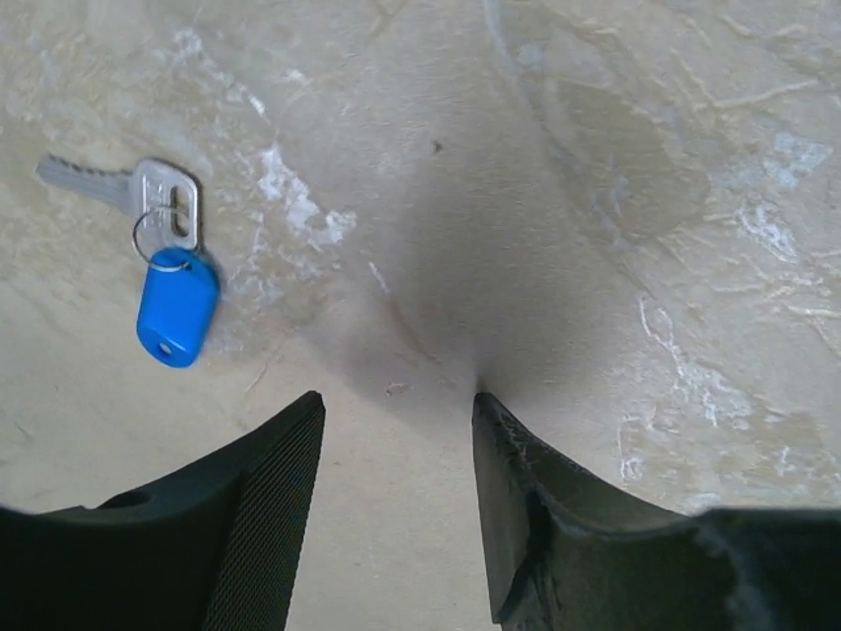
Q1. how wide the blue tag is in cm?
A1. 2.2 cm

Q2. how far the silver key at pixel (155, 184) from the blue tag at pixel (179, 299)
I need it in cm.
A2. 3.4 cm

